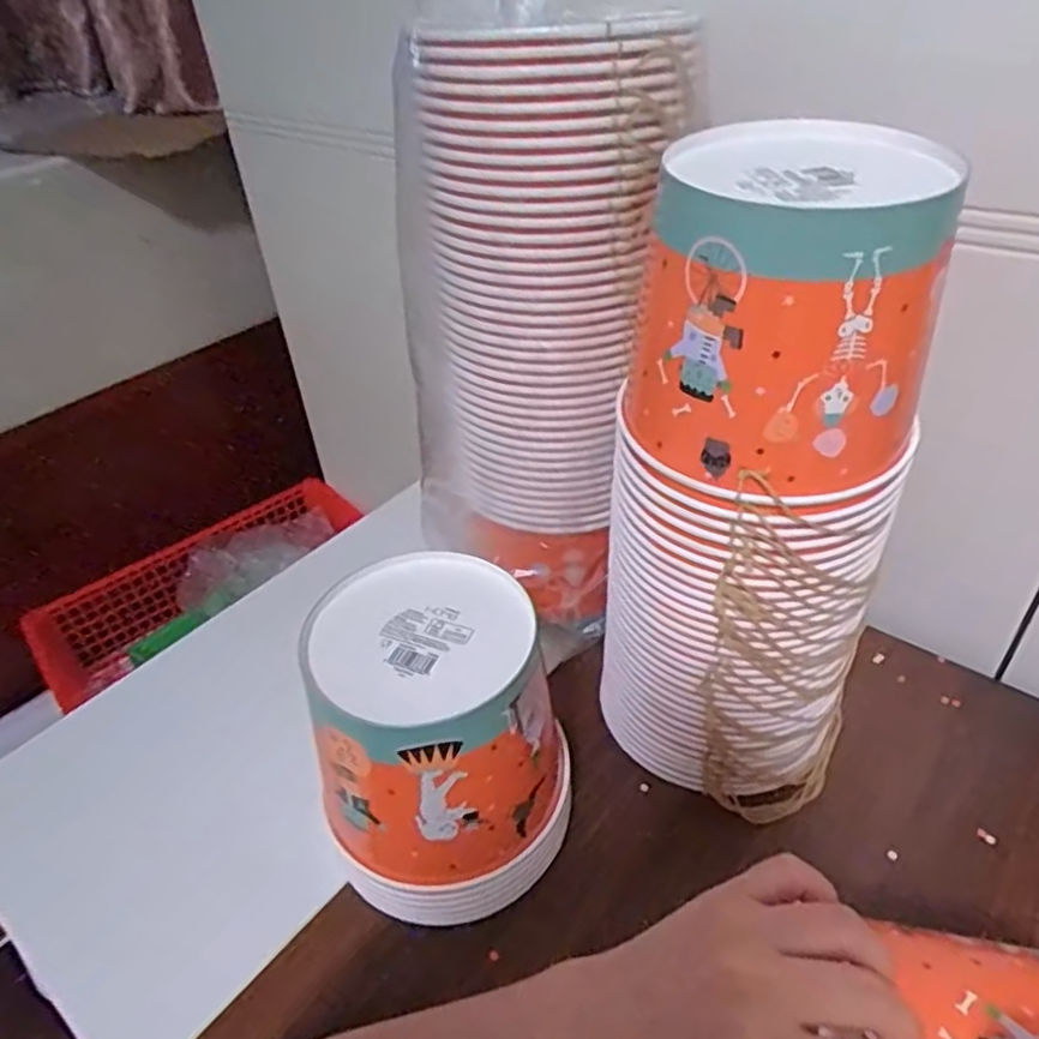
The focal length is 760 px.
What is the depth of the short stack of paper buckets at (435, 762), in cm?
46.9
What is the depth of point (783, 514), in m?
0.386
